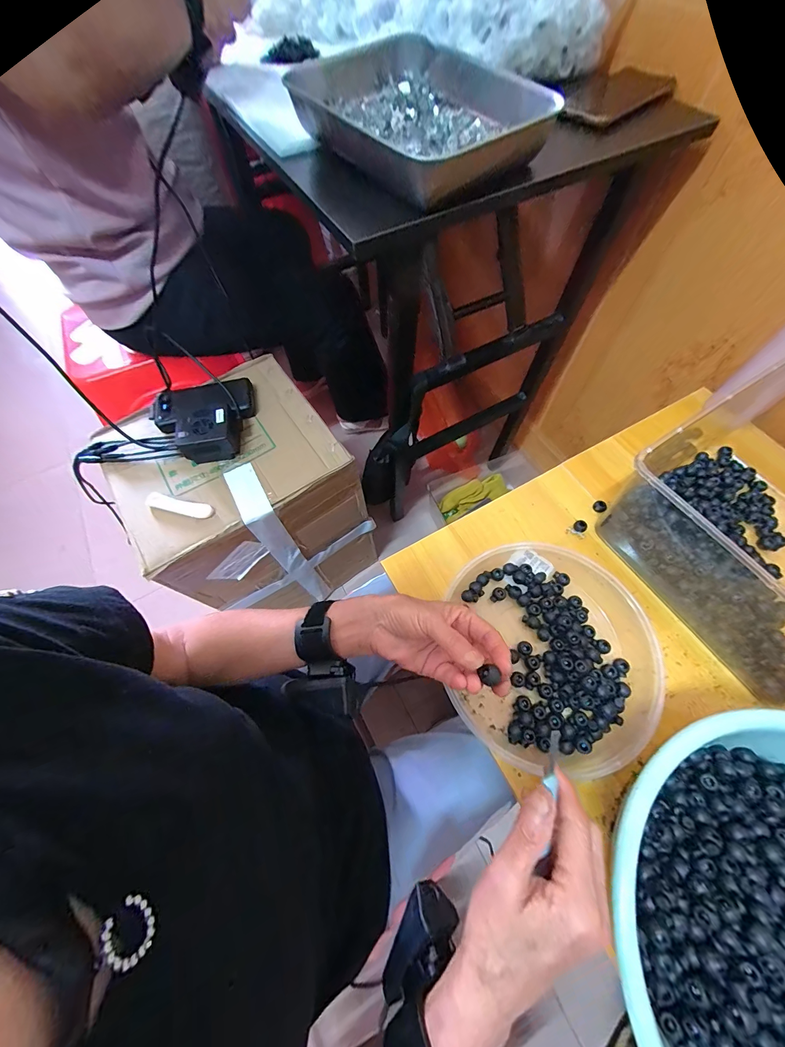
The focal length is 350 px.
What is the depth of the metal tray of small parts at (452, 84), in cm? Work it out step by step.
Edges: (288, 70), (524, 165)
Real size ≈ 28.8 cm
Size in pixels = √((524 - 288)² + (165 - 70)²) = 254 px
Distance from the camera = focal length × real size / size in pixels = 350 × 28.8 / 254 = 39.7 cm
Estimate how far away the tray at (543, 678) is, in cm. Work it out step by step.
Edges: (537, 543), (537, 777)
Real size ≈ 25.8 cm
Size in pixels = 777 - 543 = 234 px
Distance from the camera = focal length × real size / size in pixels = 350 × 25.8 / 234 = 38.6 cm
